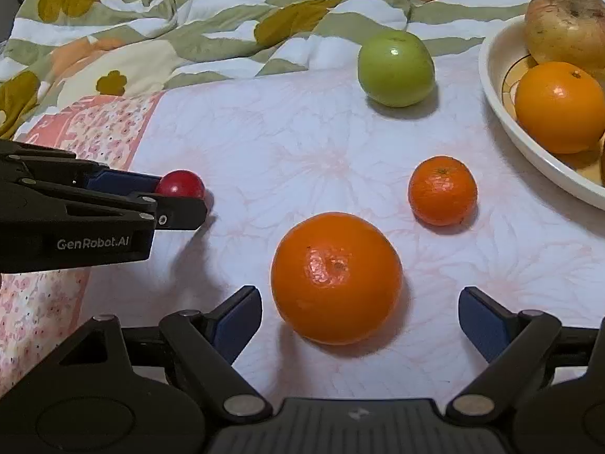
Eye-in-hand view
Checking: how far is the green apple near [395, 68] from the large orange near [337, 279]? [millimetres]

Estimated: 143 millimetres.

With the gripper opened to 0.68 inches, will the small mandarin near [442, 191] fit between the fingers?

No

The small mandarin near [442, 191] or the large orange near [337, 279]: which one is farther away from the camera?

My answer is the small mandarin.

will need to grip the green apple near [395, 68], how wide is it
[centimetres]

I'd estimate 5.0 centimetres.

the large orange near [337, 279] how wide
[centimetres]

5.8 centimetres or so.

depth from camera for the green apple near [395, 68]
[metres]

About 0.232 metres.

